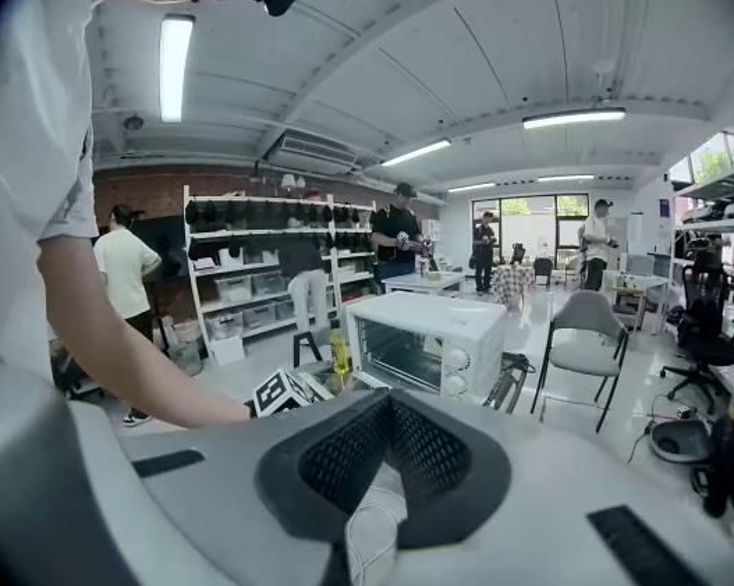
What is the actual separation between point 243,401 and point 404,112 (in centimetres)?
387.2

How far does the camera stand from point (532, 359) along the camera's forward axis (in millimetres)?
1864

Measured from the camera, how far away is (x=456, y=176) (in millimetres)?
4572

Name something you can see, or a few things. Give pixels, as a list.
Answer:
- oven (429,336)

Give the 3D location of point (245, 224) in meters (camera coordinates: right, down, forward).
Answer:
(-1.691, -0.927, 2.667)

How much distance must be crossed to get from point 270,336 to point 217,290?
39.11 inches

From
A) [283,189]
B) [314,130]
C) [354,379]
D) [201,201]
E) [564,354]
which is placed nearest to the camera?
[354,379]

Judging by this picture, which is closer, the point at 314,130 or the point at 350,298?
the point at 314,130

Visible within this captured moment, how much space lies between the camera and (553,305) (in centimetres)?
325.4

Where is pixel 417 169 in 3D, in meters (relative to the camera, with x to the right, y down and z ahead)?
(1.153, -2.972, 4.485)

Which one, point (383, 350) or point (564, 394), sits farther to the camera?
point (564, 394)

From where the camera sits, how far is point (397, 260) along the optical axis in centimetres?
230.6

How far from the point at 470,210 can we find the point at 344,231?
407.8 cm

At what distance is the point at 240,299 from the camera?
2.566m

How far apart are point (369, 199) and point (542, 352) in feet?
14.768

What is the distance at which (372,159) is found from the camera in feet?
12.564

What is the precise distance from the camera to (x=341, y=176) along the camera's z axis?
4046mm

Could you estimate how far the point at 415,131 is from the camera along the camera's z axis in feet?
9.356
